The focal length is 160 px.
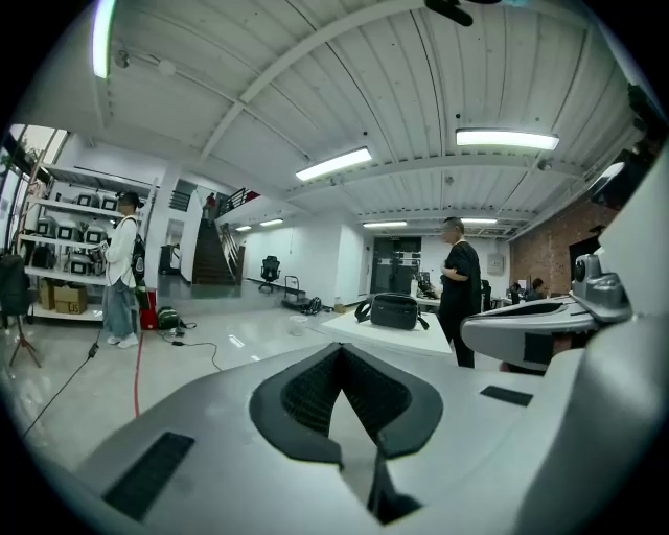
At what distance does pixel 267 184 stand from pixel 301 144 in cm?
159.2

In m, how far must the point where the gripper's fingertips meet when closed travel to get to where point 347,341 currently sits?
0.672

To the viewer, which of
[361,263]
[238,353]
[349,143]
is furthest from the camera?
[361,263]

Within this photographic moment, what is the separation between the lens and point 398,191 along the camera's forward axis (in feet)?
10.216

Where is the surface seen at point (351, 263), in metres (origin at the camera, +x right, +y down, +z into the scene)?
(0.399, -0.105, 4.738)

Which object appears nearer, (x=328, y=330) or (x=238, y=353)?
(x=328, y=330)

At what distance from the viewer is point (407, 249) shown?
5.115 metres

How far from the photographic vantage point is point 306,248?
15.528ft

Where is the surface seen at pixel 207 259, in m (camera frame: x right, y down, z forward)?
(-4.126, -0.241, 4.130)

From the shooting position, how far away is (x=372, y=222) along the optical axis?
13.800ft

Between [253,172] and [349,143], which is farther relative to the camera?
[253,172]

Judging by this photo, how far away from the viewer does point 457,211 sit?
130.08 inches

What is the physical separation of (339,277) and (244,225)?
14.476ft

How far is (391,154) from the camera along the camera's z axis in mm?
2039

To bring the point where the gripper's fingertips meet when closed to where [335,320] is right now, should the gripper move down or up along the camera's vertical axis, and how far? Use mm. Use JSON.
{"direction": "down", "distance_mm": 251}

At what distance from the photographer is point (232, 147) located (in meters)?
1.956

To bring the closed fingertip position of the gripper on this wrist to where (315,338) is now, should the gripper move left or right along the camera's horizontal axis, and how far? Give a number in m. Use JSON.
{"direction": "left", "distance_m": 0.374}

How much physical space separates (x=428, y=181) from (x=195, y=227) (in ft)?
18.834

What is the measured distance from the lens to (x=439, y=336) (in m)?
0.667

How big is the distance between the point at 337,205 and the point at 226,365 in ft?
13.600

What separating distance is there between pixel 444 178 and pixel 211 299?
16.507ft

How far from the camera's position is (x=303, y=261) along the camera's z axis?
186.31 inches

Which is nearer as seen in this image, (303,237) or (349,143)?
(349,143)

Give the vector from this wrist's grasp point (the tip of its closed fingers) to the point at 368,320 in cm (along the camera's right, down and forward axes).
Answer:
(17.2, 26.7, 80.4)

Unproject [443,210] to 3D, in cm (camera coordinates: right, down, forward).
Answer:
(270.1, -146.3, 349.1)

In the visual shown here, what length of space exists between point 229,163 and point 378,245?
5.072m

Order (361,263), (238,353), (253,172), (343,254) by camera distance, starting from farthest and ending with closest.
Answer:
(361,263), (343,254), (253,172), (238,353)
